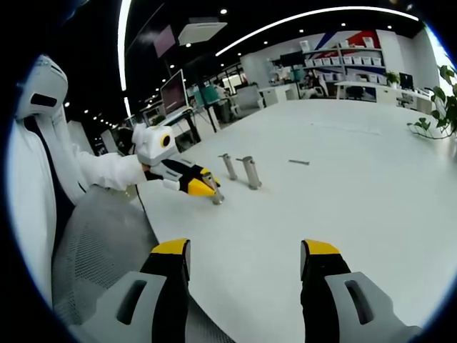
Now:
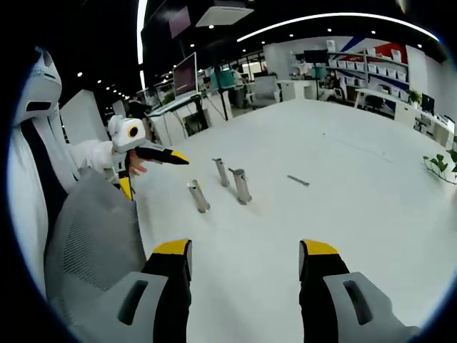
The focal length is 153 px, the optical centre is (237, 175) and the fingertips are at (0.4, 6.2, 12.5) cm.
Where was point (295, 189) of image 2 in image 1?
[298, 170]
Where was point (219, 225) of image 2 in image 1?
[233, 213]
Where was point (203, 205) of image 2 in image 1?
[217, 197]
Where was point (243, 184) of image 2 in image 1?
[252, 170]
